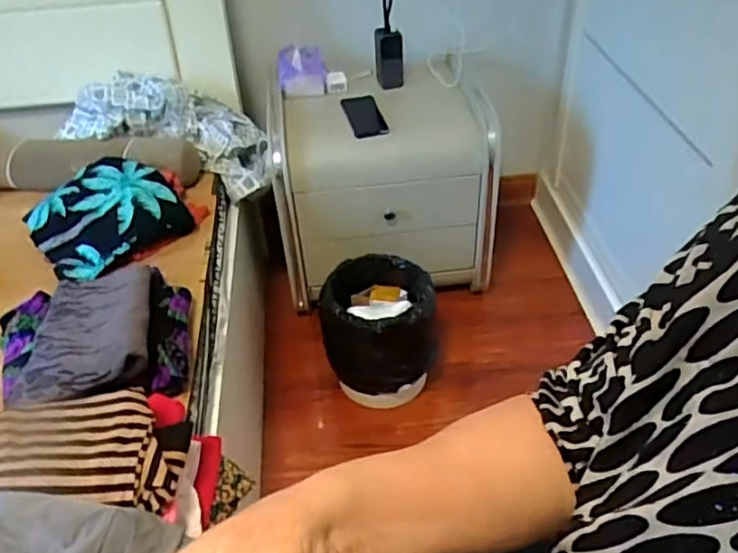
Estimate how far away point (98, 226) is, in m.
1.158
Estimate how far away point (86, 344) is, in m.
0.904
